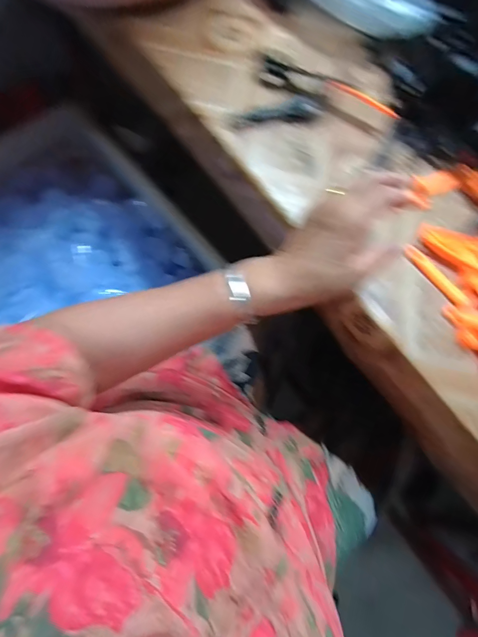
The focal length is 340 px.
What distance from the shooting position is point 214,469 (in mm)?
251

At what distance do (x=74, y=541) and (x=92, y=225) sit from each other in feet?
2.016

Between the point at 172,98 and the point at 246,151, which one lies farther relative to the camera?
the point at 172,98

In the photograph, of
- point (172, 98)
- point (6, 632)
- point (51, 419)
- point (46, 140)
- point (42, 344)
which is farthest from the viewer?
point (46, 140)

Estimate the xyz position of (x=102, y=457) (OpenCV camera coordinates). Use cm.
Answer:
(-8.2, 8.3, 20.2)

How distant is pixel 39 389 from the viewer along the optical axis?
8.47 inches

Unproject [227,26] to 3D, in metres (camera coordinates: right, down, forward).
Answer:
(-0.015, -0.371, 0.429)

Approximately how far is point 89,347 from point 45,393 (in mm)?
60

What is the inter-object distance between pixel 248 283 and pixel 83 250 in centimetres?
48.6

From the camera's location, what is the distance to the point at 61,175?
0.782 m

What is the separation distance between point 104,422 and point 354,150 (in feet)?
1.243

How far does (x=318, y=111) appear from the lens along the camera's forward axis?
0.396 metres

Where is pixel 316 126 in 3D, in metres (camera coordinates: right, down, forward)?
(0.090, -0.223, 0.393)

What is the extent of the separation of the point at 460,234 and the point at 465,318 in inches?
3.79

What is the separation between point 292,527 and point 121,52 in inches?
23.91

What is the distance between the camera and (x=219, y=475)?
248mm

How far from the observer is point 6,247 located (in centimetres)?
65.2

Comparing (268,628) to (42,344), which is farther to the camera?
(42,344)

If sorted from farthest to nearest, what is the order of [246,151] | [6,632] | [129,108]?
1. [129,108]
2. [246,151]
3. [6,632]

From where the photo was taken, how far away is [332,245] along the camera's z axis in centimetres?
27.7

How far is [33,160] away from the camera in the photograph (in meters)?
0.760

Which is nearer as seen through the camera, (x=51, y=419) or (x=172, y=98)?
(x=51, y=419)

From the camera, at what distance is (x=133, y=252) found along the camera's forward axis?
2.180 feet
